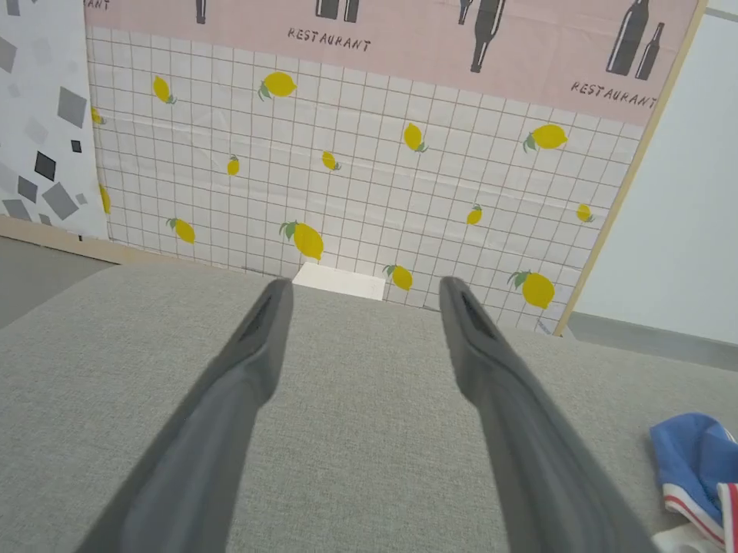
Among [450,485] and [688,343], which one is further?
[688,343]

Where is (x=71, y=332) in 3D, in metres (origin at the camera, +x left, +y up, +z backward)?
(0.271, -0.051, -0.324)

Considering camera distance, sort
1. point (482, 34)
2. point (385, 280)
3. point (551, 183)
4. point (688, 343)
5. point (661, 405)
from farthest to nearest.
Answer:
1. point (688, 343)
2. point (385, 280)
3. point (551, 183)
4. point (482, 34)
5. point (661, 405)

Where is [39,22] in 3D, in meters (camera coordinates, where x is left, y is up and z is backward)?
(0.775, 0.598, -0.786)

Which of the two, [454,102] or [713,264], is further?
[713,264]

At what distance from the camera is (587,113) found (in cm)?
77.4

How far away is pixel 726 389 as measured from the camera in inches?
16.75

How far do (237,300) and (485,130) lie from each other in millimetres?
661

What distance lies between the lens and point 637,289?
113.1 cm

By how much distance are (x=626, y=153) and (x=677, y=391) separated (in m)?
0.599

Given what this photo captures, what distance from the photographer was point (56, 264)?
41.08 inches

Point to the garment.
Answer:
(729, 483)

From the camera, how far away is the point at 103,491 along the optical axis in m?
0.208

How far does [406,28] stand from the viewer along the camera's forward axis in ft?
2.412

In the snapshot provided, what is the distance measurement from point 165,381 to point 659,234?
4.103ft

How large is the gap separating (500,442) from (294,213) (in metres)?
0.916

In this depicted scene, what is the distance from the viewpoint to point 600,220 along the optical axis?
2.849ft

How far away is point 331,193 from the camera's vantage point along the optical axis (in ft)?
2.974
